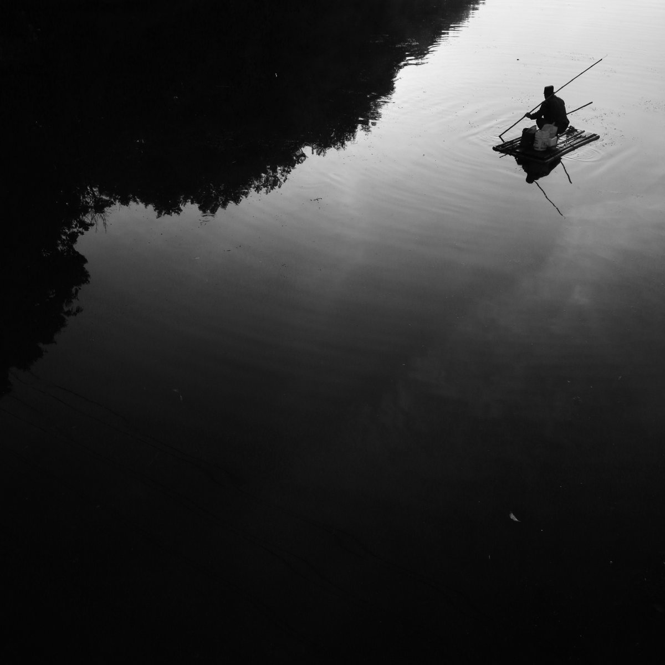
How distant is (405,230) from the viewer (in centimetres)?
991

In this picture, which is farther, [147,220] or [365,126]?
[365,126]

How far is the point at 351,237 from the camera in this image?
9.63 meters

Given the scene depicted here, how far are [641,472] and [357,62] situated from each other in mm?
18156

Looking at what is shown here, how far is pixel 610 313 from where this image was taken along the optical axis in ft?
25.4

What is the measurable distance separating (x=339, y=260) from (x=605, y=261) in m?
4.40

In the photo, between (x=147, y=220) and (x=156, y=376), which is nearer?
(x=156, y=376)

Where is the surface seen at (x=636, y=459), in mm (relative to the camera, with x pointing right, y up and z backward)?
(3148, -1317, -5629)

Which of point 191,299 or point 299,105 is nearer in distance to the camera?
point 191,299

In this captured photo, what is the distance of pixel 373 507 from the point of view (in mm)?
5250

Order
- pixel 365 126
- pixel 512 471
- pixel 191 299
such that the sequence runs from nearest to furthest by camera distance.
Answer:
pixel 512 471 → pixel 191 299 → pixel 365 126

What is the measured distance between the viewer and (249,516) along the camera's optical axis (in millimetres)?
5176

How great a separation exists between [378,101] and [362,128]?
98.6 inches

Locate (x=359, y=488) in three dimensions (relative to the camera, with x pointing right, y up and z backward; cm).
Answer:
(27, -155, -541)

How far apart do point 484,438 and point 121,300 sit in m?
5.53

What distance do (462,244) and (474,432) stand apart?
4.44m

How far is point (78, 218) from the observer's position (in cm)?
1016

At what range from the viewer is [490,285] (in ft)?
27.4

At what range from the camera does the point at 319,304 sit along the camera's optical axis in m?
7.95

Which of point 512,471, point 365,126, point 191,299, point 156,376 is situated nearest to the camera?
point 512,471

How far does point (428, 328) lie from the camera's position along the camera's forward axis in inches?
294

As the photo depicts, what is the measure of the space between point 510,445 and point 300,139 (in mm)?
10158

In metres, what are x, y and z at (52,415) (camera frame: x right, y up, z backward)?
(-3.19, -0.95, -6.20)
